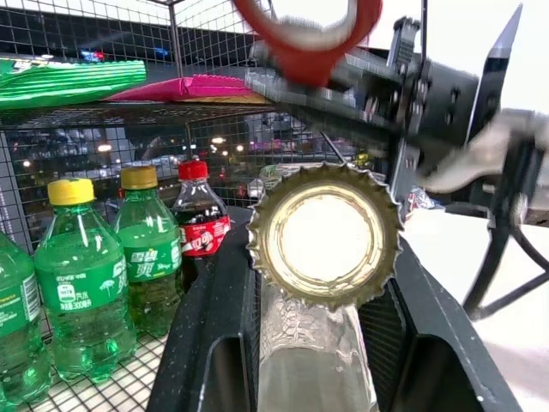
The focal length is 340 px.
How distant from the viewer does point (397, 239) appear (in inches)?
2.62

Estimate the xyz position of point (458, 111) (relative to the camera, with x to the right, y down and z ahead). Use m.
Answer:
(0.071, -0.037, 0.131)

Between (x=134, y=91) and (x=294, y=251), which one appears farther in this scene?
(x=134, y=91)

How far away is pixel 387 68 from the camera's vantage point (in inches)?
5.29

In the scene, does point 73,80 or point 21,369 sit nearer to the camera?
point 73,80

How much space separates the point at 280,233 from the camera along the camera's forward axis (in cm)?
7.2

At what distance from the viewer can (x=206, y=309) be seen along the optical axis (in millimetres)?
63

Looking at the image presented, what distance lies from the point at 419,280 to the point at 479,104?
96 millimetres

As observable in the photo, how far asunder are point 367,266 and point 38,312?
0.874ft

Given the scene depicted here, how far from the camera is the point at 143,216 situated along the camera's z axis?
295 millimetres

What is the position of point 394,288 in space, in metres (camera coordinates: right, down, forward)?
(0.024, 0.016, 0.067)

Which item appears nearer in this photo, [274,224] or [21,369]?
[274,224]

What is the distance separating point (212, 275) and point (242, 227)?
1.7 cm

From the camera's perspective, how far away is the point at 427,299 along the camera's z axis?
63 mm

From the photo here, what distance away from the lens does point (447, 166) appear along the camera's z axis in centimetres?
14.4

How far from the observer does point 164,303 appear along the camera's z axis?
31.3cm

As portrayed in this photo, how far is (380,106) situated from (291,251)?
3.74 inches

